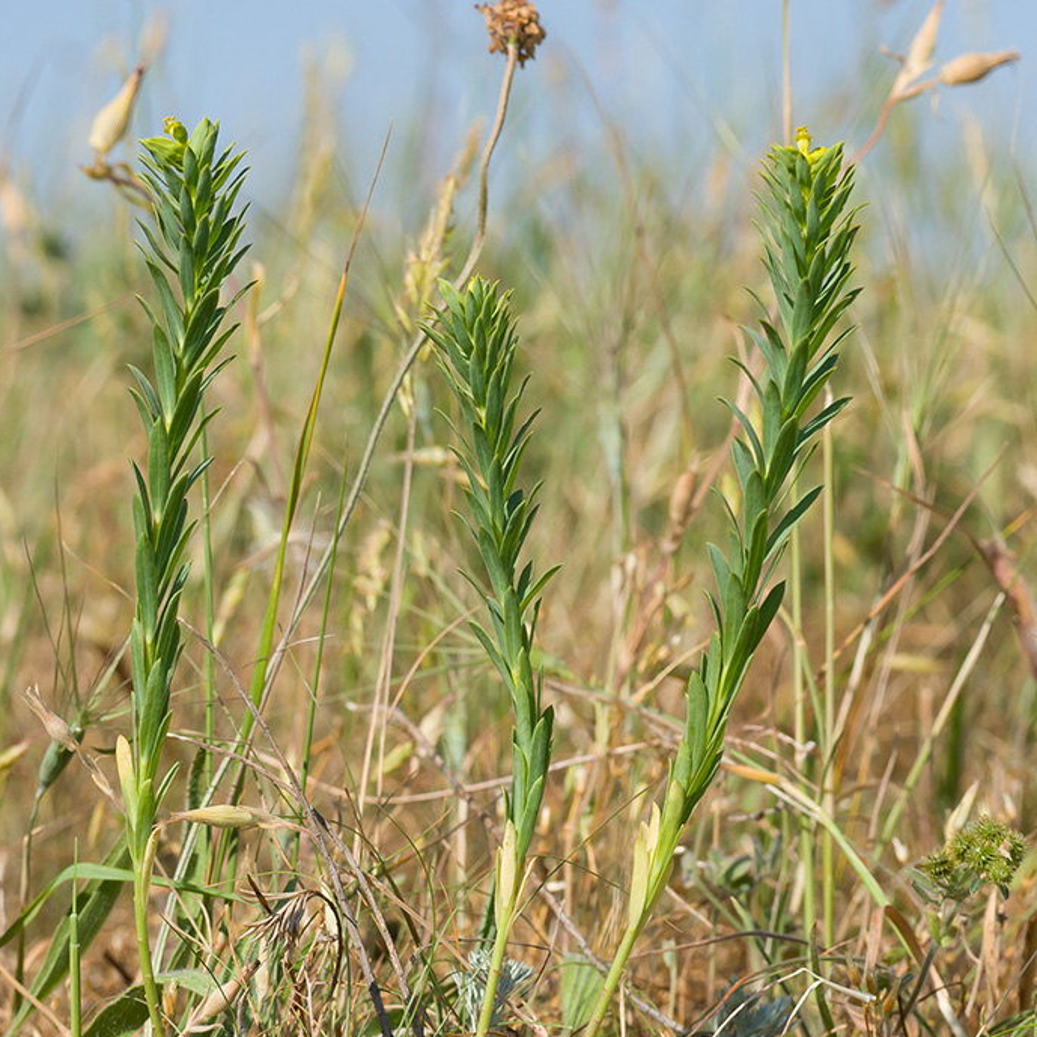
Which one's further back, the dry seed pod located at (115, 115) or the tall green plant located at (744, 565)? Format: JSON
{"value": "dry seed pod"}
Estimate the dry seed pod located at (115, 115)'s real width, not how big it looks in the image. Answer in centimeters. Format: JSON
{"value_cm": 0.7}
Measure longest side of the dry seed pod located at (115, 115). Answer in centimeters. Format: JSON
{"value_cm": 2.4}
